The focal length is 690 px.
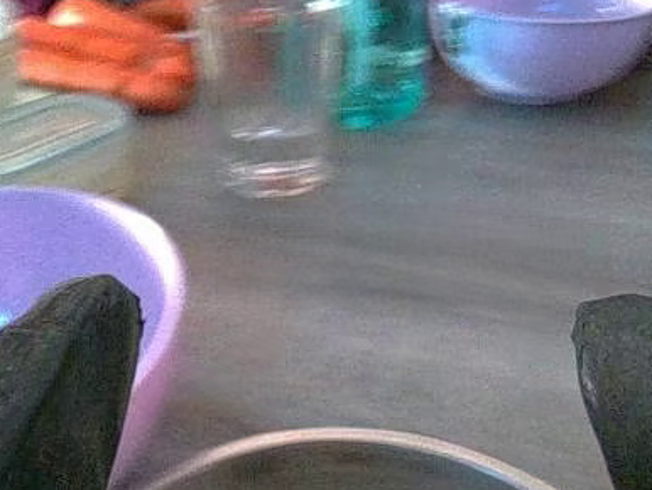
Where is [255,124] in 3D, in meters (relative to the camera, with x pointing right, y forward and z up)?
(-0.035, 0.336, 0.059)

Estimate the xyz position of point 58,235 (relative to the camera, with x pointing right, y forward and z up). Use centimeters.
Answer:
(-8.3, 20.8, 0.3)

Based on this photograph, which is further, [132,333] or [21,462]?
[132,333]

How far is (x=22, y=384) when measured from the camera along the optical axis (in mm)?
65

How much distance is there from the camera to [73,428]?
7.2 cm

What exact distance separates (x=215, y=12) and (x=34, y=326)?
263 mm

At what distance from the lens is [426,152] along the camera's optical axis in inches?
15.36

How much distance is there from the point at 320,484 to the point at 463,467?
3.7cm

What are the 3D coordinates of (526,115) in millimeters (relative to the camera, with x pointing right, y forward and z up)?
(122, 431, 79)

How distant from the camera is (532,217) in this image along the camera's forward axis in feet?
1.08

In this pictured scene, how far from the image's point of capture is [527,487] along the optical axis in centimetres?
16.2

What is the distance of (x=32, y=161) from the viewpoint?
293 mm

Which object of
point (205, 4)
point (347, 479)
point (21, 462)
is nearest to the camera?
point (21, 462)

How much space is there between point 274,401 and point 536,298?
0.382 ft

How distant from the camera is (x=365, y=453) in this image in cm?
17.5

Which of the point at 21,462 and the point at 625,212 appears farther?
the point at 625,212

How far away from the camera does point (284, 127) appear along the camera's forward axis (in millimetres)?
336

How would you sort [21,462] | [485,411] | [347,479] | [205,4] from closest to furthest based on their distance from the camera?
1. [21,462]
2. [347,479]
3. [485,411]
4. [205,4]

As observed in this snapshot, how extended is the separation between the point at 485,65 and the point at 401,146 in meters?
0.08

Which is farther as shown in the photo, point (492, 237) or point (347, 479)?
point (492, 237)

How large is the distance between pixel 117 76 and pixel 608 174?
304mm

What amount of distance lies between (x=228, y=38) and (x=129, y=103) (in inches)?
5.94

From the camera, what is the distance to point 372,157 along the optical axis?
0.39m
